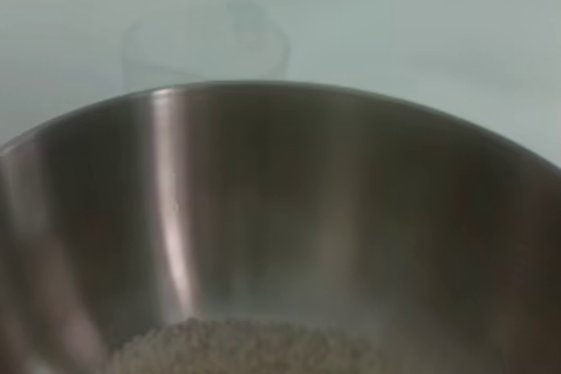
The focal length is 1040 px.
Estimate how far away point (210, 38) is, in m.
0.593
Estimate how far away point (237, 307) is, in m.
0.397
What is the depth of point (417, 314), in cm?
37.6
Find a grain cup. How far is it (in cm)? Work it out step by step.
Pixel: (203, 42)
Edge pixels: (122, 49), (285, 36)
Apparent span = sqrt((285 - 122)**2 + (49 - 36)**2) = 164 px
True span ~ 9.3 cm
Depth = focal length * true span / apparent span = 1040 * 9.3 / 164 = 59.0 cm
